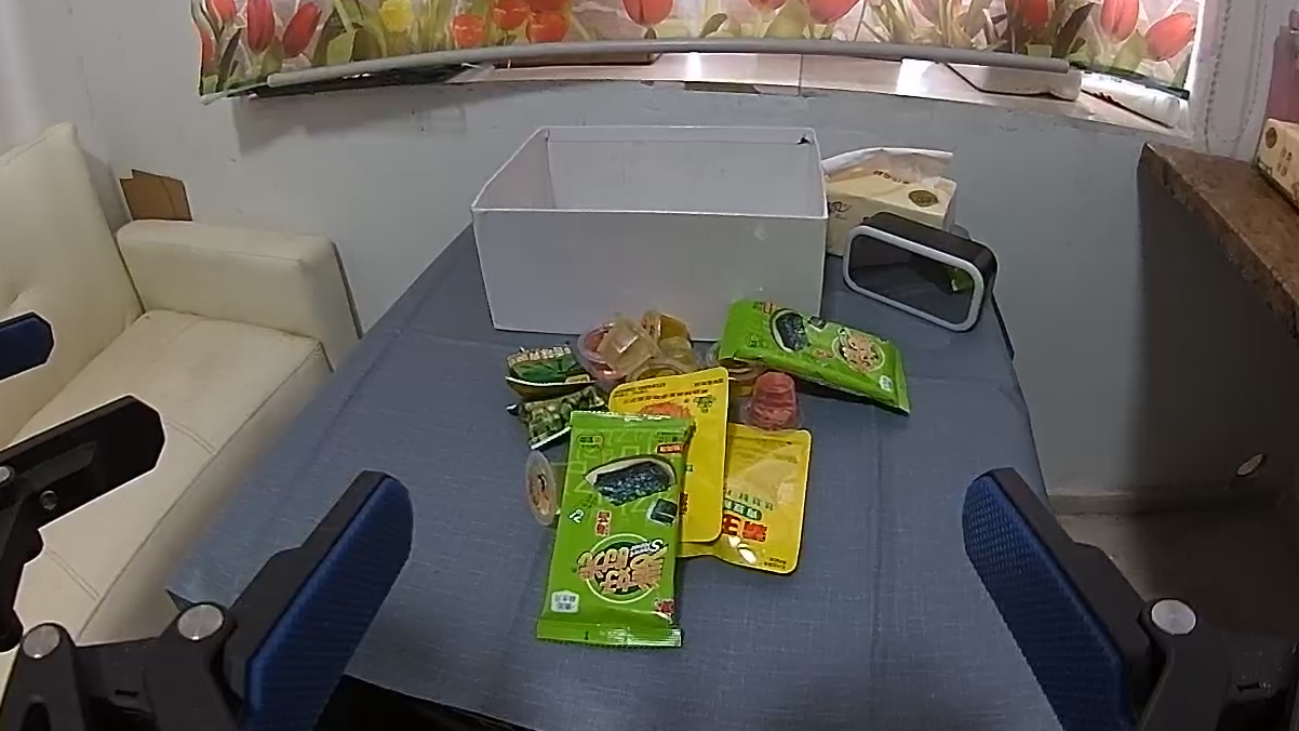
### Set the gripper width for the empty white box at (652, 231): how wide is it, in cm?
Probably around 28.3 cm.

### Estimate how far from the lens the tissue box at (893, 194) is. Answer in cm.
Looks like 62.7 cm.

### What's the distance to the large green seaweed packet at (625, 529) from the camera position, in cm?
36.4 cm, roughly.

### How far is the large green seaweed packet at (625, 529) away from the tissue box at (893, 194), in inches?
It's about 16.7 in.

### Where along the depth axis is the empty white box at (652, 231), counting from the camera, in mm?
About 511 mm.

